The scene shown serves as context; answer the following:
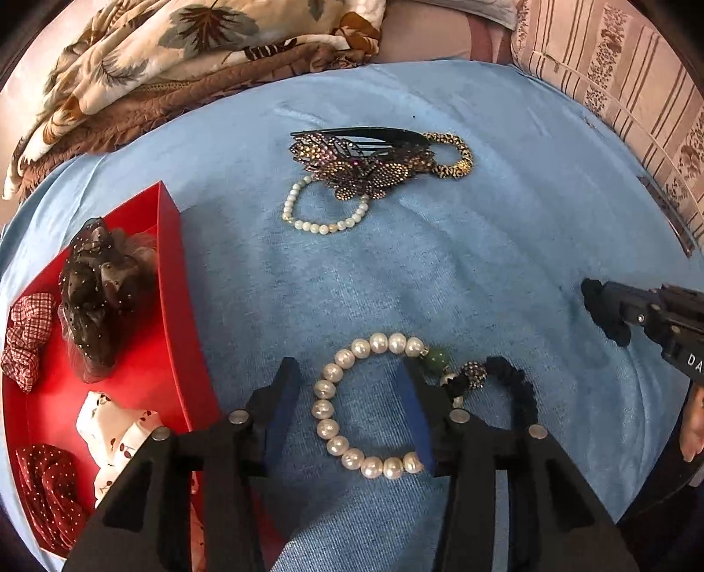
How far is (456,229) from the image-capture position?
6.49 inches

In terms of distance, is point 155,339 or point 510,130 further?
point 510,130

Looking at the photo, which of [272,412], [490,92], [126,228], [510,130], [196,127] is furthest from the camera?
[490,92]

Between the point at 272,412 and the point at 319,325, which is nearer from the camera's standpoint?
the point at 272,412

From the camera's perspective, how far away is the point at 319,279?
14.9 centimetres

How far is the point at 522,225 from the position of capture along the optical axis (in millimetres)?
166

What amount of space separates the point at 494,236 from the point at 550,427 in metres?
0.125

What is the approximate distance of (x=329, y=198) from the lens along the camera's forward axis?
179mm

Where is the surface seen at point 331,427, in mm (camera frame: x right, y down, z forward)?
(-8, 58, 109)

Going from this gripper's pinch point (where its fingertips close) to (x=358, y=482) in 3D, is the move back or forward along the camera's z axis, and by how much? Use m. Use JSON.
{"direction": "back", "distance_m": 0.032}

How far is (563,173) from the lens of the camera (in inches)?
7.96

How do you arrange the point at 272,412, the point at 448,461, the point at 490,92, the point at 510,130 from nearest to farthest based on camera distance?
the point at 448,461 < the point at 272,412 < the point at 510,130 < the point at 490,92

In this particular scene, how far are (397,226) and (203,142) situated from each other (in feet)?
0.785

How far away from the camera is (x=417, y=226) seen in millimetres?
165

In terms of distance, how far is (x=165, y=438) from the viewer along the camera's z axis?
64 millimetres

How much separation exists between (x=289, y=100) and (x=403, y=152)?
21.0cm

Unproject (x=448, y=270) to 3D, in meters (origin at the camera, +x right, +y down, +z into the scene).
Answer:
(0.057, -0.014, 0.149)

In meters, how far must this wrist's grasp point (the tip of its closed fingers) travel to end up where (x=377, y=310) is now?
0.032

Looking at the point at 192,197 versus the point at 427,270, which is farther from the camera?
the point at 192,197

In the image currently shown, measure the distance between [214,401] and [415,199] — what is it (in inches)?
6.94

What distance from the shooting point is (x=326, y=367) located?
0.123 meters

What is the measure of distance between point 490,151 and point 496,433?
0.242 metres

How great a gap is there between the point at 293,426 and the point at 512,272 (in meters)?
0.153

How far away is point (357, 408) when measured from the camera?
116mm

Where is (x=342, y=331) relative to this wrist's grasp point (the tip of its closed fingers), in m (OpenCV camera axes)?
(-0.003, -0.017, 0.004)

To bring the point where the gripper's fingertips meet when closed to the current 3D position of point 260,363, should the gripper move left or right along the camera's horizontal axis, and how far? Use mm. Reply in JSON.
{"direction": "left", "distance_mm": 44}

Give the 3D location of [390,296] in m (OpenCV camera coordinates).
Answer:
(0.021, 0.001, 0.143)
